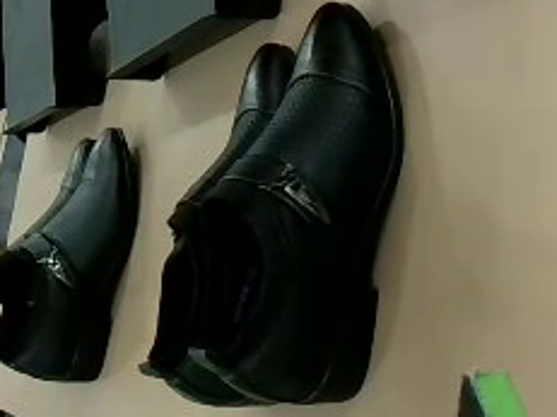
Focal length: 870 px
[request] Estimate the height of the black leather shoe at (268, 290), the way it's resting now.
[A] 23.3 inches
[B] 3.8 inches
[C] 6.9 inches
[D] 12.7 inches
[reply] B
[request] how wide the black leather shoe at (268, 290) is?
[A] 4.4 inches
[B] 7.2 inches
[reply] A
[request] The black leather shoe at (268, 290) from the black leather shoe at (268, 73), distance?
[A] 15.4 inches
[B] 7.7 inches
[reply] B
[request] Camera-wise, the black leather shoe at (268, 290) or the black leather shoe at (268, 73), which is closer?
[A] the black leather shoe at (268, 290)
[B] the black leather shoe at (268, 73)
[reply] A
